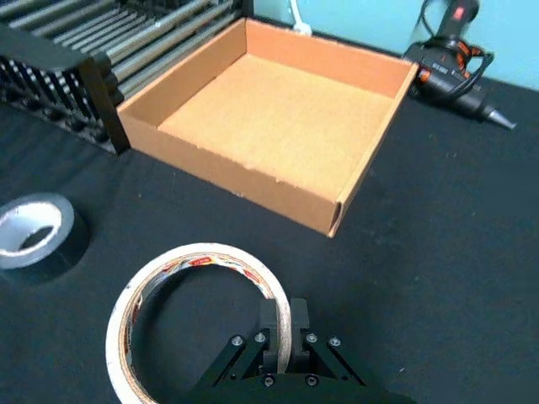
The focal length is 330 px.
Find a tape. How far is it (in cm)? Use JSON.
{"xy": [45, 240], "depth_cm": 20.8}
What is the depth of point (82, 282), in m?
0.22
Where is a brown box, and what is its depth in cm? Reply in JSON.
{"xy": [275, 114], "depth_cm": 32.5}
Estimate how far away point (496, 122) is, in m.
0.32
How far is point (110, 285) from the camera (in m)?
0.22
